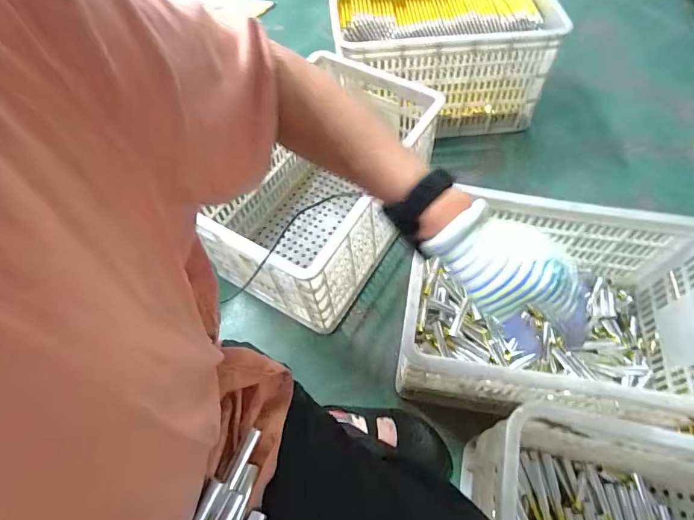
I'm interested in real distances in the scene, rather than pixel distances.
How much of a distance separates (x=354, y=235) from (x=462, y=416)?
0.396 metres

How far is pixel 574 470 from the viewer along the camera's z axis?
2.059 ft

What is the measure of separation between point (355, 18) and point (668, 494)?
1.142 metres

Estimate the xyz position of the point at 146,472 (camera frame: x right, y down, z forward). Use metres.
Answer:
(-0.104, 0.112, 0.228)

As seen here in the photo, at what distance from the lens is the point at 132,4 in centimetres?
20.6

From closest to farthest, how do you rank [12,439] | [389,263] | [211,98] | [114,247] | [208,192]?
[12,439]
[114,247]
[211,98]
[208,192]
[389,263]

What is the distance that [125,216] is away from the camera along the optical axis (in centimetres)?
22.2

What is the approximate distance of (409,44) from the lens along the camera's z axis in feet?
2.696

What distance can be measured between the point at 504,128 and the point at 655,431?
0.843 m

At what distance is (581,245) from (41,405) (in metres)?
0.753

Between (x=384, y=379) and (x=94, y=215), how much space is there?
65.7 centimetres

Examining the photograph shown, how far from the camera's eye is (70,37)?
18.0 centimetres

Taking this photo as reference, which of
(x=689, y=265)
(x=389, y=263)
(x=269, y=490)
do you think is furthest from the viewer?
(x=389, y=263)

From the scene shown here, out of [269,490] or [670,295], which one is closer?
[269,490]

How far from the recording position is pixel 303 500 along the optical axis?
39.8 cm

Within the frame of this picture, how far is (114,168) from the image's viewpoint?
0.212 m

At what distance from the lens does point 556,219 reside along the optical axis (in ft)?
2.058

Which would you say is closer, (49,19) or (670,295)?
(49,19)

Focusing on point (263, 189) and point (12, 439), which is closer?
point (12, 439)

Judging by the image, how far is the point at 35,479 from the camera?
0.171 metres

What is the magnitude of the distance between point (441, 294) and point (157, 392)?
0.586 metres

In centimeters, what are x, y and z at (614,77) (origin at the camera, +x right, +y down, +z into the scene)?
(96.3, -65.8, 131.1)

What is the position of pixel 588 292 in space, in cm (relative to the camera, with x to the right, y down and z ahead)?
(47.3, 6.2, 73.2)
